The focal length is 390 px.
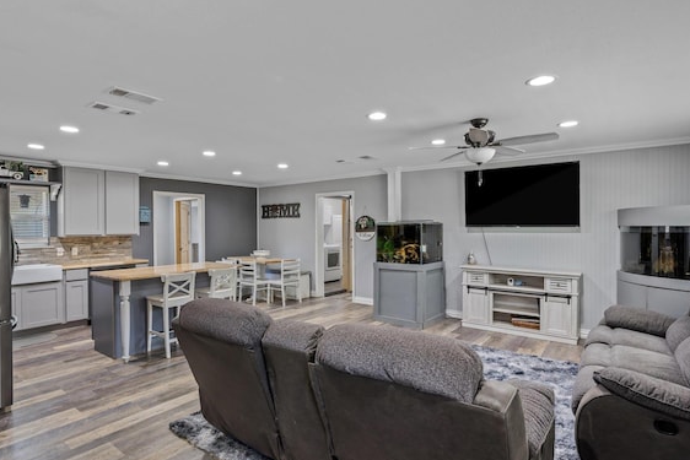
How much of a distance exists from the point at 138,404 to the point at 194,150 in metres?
2.88

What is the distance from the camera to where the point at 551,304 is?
4.79m

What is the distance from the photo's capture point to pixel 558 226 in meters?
5.03

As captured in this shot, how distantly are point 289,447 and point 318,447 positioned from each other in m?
0.25

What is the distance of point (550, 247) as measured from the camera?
203 inches

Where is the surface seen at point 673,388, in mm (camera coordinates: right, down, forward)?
(1409, 678, 1700)

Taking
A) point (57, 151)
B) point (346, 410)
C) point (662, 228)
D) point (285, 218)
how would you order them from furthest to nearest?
1. point (285, 218)
2. point (57, 151)
3. point (662, 228)
4. point (346, 410)

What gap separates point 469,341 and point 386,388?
3.68m

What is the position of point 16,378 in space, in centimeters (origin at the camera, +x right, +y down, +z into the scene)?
(-305, 138, 368)

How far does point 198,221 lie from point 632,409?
7937 mm

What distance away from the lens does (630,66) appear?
2298 millimetres

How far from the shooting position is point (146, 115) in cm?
328

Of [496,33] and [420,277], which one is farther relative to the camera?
[420,277]

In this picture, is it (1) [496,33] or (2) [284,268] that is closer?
(1) [496,33]

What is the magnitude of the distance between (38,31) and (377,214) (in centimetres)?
545

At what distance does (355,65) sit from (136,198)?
5345 millimetres

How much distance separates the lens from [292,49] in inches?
81.3

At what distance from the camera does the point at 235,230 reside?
321 inches

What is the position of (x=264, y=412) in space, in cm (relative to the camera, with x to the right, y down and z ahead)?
(-43, 98, 214)

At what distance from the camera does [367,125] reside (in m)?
3.66

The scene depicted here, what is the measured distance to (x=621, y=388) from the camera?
1.75 meters

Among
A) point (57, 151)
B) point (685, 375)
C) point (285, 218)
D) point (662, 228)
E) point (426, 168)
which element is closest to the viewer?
point (685, 375)

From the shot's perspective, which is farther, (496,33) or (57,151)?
(57,151)
